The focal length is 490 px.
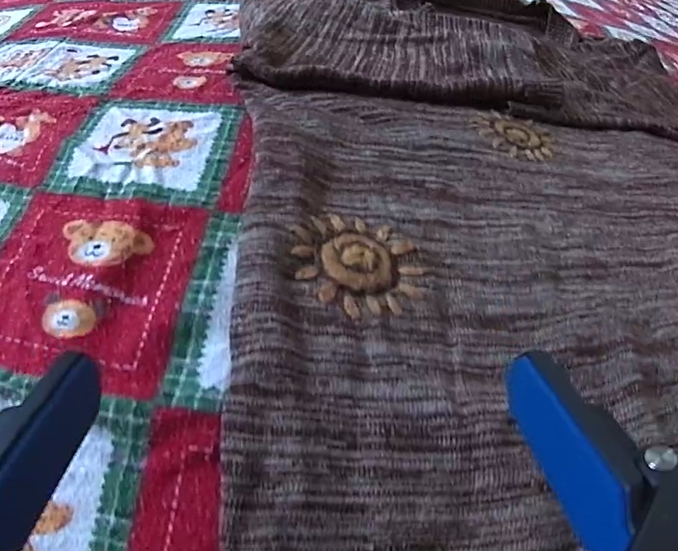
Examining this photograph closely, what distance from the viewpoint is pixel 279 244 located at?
19.0cm

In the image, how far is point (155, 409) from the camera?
0.484 feet

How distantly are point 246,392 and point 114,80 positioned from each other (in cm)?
24.6

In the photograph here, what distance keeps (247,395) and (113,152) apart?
158mm

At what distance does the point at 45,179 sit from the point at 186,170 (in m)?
0.074

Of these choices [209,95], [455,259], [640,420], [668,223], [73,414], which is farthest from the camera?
[209,95]

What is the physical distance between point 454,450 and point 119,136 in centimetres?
22.6

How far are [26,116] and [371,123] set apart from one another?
0.214 metres

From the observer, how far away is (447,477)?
139 millimetres

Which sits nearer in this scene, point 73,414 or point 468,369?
point 73,414

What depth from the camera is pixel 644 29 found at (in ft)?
1.843

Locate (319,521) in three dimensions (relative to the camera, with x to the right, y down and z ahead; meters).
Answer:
(-0.004, 0.071, 0.127)

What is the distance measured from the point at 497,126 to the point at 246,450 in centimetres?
23.6

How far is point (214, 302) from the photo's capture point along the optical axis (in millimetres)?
179

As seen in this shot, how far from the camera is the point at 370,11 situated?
1.162 feet

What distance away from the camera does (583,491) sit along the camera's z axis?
0.075 m

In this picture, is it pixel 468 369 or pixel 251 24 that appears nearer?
pixel 468 369

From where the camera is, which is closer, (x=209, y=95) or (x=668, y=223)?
(x=668, y=223)

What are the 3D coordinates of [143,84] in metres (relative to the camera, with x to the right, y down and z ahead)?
(-0.127, -0.124, 0.283)

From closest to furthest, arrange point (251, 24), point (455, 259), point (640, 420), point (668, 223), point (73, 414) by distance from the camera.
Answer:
point (73, 414) < point (640, 420) < point (455, 259) < point (668, 223) < point (251, 24)

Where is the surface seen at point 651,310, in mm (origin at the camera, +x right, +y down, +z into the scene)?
(145, 20, 193)

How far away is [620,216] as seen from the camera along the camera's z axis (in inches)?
9.29

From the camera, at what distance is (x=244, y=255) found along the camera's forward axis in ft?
0.612
